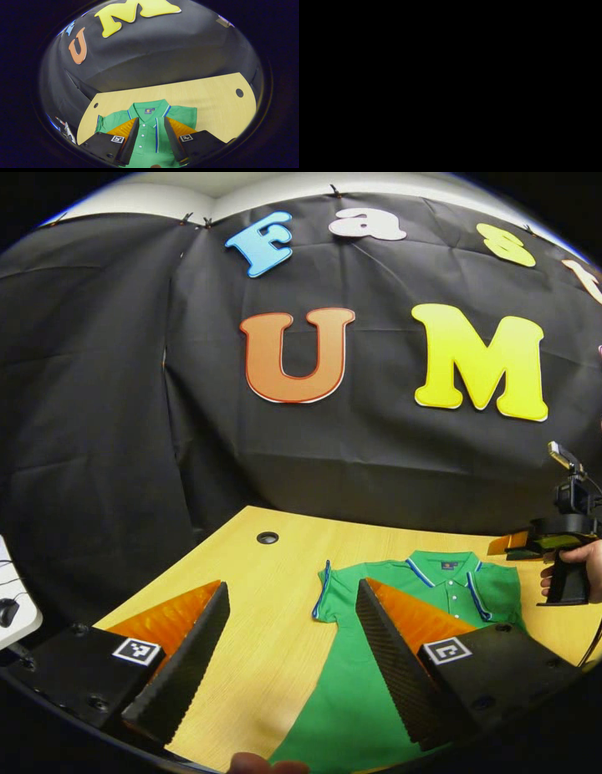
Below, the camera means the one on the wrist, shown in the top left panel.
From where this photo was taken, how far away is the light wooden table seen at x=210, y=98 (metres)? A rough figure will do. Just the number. 0.22
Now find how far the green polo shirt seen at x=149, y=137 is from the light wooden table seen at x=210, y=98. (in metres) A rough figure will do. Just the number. 0.28
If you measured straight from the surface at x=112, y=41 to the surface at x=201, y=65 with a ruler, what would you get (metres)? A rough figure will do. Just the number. 0.41
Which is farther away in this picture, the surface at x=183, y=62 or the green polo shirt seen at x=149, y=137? surface at x=183, y=62
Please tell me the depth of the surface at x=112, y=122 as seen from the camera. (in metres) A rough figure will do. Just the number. 0.28
